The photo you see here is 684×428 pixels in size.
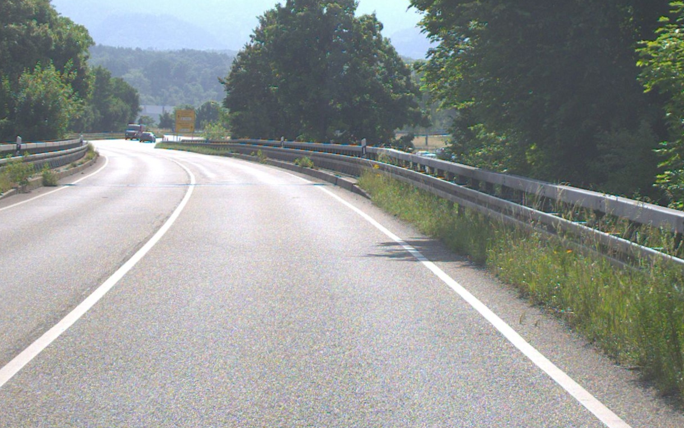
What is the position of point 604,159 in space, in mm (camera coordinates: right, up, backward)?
(3790, 780, -27778)

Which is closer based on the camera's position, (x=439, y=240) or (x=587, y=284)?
(x=587, y=284)

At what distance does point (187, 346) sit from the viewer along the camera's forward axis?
1381 centimetres

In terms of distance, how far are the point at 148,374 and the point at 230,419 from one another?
2.00 m

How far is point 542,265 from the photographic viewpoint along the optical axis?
722 inches

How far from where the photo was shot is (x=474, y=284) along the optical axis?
19.7m

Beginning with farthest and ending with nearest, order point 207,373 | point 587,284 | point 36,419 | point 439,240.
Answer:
point 439,240
point 587,284
point 207,373
point 36,419

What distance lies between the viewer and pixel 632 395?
37.7 feet

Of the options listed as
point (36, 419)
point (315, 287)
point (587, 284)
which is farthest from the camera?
point (315, 287)

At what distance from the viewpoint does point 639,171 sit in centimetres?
2666

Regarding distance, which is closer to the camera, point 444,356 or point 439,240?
point 444,356

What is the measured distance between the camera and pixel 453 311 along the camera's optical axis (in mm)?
16870

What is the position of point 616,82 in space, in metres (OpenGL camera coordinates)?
(3.98, 1.90, -27.84)

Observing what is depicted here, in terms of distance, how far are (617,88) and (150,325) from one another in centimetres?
1440

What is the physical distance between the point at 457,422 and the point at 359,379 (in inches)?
67.1

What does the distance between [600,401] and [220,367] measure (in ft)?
8.85

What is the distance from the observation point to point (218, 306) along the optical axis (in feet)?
55.5

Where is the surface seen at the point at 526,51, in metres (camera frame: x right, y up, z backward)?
(2.74, 2.40, -28.50)

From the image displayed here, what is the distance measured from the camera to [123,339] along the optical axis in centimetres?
1410

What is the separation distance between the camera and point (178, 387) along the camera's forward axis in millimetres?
11581

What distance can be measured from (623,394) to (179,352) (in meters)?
3.35

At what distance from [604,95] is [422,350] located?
14968 mm

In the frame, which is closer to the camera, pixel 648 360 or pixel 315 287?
pixel 648 360
